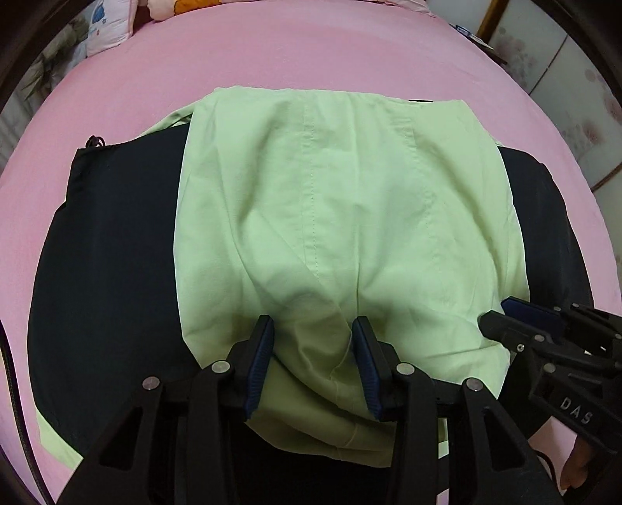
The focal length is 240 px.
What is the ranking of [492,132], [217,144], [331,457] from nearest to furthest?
1. [331,457]
2. [217,144]
3. [492,132]

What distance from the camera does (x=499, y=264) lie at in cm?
15.2

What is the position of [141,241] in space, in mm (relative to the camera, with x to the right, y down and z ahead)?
(-117, -15, 137)

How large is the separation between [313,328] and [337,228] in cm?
5.6

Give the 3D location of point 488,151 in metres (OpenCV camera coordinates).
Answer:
(0.178, -0.111, 0.172)

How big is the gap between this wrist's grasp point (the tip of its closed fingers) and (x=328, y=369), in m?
0.027

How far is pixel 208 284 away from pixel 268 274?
0.032 metres

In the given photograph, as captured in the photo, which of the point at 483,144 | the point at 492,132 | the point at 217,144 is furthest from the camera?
the point at 492,132

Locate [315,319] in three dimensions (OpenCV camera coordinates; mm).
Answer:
(3, 28, 118)

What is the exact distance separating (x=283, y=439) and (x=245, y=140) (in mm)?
181

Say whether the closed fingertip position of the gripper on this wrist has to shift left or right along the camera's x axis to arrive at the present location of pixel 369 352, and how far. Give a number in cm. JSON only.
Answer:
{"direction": "right", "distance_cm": 2.3}

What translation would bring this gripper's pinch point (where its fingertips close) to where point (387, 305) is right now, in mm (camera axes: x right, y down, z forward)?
(44, -10, 1)

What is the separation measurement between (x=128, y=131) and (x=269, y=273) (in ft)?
0.865

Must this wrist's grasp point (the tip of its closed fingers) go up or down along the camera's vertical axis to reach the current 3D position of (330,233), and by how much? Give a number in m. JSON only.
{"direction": "up", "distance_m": 0.051}

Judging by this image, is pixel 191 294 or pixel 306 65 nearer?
pixel 191 294

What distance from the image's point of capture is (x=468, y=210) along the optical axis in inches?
6.20

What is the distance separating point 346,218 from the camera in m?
0.136

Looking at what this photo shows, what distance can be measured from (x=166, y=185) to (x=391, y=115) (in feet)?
0.600

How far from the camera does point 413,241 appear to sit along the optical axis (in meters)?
0.141

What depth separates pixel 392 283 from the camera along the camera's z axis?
0.437 feet

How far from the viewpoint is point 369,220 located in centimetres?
13.8

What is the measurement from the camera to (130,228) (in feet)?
0.455

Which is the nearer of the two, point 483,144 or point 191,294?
point 191,294

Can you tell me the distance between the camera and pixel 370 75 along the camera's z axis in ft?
0.698

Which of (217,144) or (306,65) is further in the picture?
(306,65)

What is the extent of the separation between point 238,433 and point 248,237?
0.114 metres

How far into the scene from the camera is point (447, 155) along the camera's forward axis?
15.7 cm
